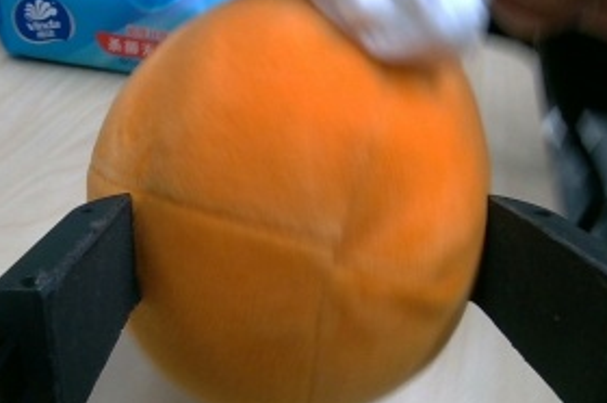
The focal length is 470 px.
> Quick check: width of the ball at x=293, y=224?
79 millimetres
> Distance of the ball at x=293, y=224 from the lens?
78 millimetres
